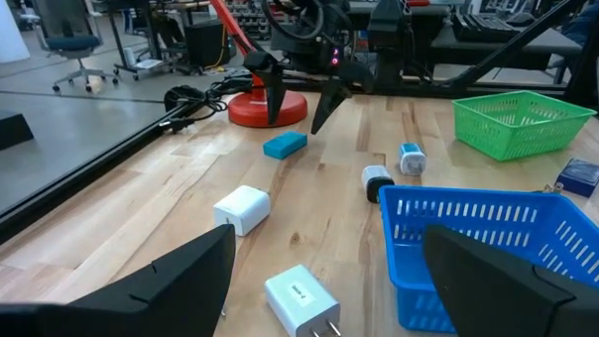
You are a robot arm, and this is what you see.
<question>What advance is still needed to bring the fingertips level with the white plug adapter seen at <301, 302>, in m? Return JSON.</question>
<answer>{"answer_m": 0.079}</answer>
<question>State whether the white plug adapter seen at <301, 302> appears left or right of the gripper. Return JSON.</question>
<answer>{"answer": "left"}</answer>
